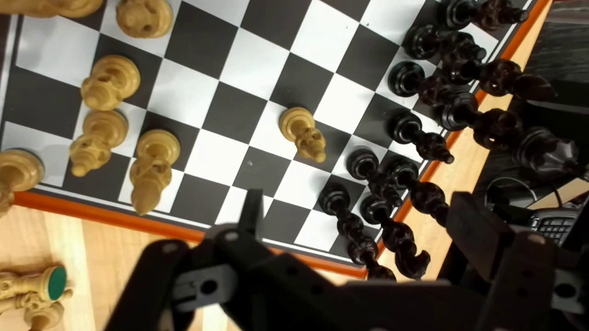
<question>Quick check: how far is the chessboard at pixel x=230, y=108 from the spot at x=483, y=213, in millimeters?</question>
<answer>185 mm</answer>
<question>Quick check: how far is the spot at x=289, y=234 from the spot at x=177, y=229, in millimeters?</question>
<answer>101 mm</answer>
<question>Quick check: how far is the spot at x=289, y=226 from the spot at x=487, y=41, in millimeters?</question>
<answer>233 mm</answer>
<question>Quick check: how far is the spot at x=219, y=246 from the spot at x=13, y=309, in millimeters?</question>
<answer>326 mm</answer>
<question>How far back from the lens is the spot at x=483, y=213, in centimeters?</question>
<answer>13 cm</answer>
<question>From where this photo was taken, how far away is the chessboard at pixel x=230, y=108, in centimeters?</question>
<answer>26 cm</answer>
